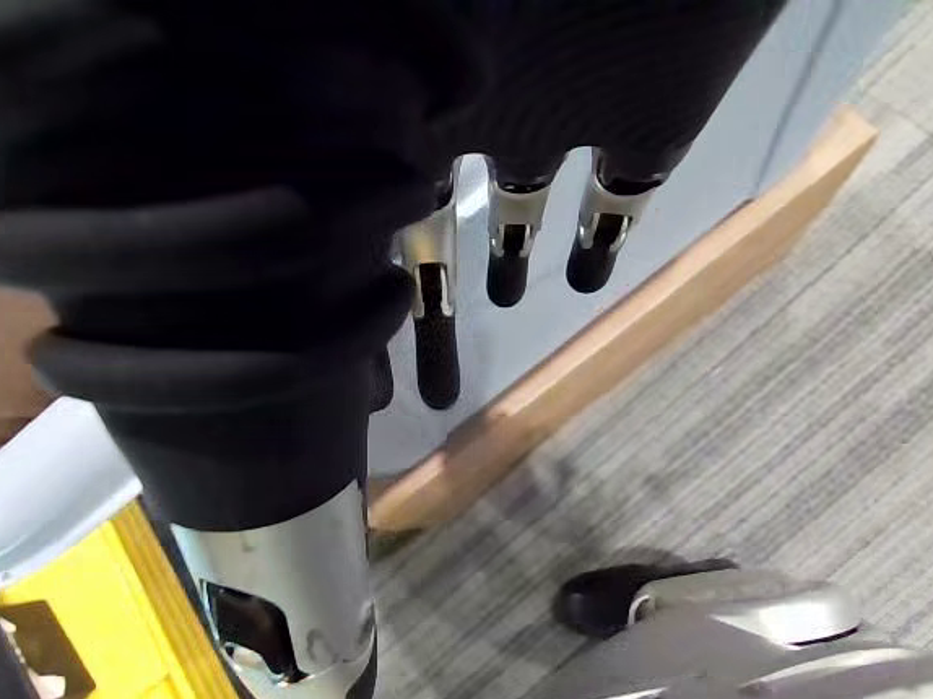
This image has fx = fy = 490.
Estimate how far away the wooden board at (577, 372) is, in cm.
42.0
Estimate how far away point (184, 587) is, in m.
0.556
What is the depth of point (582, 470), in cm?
58.3
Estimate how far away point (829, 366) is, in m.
0.526
